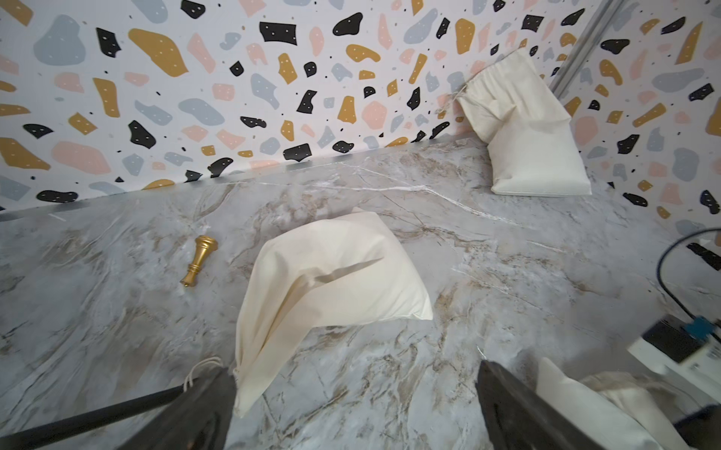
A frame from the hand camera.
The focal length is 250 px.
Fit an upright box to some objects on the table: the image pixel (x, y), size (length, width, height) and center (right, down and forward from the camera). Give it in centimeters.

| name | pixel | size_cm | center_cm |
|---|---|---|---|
| gold chess piece | [205, 245] | [6.3, 2.3, 2.8] | [-22.6, 4.9, 34.5] |

